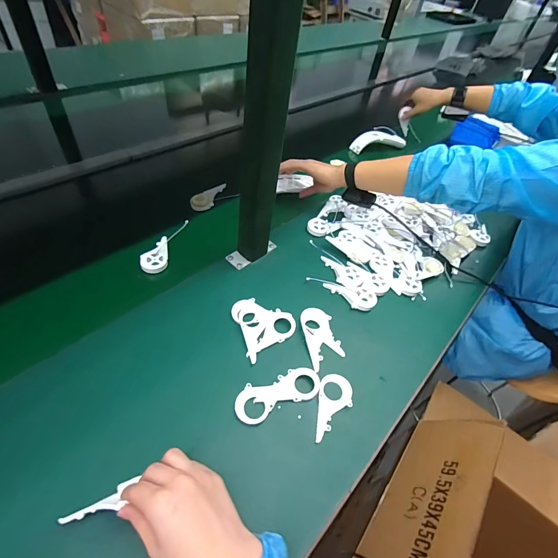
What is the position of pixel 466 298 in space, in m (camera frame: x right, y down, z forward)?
(0.364, 0.038, 0.626)

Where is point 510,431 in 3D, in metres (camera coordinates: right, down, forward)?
(0.631, 0.414, 0.878)

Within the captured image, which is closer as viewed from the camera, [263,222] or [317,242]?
[263,222]

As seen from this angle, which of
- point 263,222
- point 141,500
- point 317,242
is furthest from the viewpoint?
point 317,242

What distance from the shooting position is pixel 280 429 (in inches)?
16.51

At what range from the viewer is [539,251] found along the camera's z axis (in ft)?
2.16

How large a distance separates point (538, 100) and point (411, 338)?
780 mm

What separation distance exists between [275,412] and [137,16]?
2.55 meters

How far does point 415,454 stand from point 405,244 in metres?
0.44

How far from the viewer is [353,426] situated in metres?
0.43

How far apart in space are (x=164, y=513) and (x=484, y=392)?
149.4 centimetres

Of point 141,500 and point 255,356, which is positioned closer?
point 141,500

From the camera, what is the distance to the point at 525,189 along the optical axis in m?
0.54

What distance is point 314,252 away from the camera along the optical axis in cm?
64.4

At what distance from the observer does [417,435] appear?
0.73 meters

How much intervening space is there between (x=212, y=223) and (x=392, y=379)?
444 mm

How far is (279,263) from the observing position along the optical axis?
24.28 inches

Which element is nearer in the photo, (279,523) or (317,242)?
(279,523)

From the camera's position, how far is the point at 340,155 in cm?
102.2

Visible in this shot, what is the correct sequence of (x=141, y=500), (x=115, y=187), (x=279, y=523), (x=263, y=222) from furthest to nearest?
(x=115, y=187) → (x=263, y=222) → (x=279, y=523) → (x=141, y=500)

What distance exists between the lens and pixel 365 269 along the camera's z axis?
62.4 cm

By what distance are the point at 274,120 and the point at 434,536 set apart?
26.61 inches

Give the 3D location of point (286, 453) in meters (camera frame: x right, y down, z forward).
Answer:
(0.009, 0.217, 0.402)
